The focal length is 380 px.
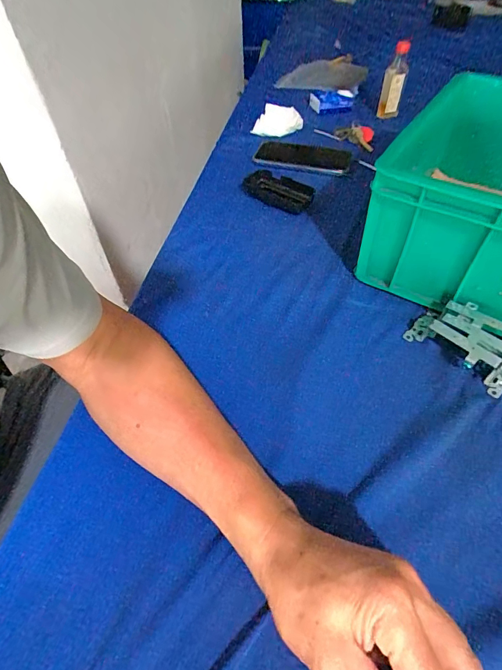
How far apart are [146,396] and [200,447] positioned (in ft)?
0.201

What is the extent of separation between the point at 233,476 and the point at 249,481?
1.3 cm

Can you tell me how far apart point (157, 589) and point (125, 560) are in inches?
1.33

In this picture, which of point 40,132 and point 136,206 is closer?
point 40,132

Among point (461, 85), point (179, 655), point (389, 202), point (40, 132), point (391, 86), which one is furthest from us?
point (391, 86)

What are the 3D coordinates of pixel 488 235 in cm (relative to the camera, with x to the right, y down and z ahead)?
(21.9, -9.2, 34.8)

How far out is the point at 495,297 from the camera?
1.290 feet

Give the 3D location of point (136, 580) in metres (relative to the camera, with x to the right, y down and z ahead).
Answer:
(-0.088, 0.188, 0.289)

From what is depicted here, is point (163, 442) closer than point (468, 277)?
Yes

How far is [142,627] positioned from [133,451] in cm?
12.3

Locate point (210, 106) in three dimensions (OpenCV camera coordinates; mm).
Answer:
(-124, -703, 1162)

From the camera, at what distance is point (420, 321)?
1.384 feet

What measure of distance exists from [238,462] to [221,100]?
3.718 ft

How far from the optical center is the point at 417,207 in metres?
0.366

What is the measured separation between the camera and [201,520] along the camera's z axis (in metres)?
0.292

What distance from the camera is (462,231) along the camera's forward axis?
0.360 metres

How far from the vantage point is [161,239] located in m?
1.106

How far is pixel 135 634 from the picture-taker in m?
0.271

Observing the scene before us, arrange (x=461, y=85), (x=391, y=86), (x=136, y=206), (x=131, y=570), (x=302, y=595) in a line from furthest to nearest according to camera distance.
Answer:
(x=136, y=206)
(x=391, y=86)
(x=461, y=85)
(x=131, y=570)
(x=302, y=595)

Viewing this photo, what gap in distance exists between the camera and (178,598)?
27.8 cm

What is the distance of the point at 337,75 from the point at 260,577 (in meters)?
0.966

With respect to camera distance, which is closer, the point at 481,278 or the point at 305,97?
the point at 481,278

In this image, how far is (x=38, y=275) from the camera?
248mm
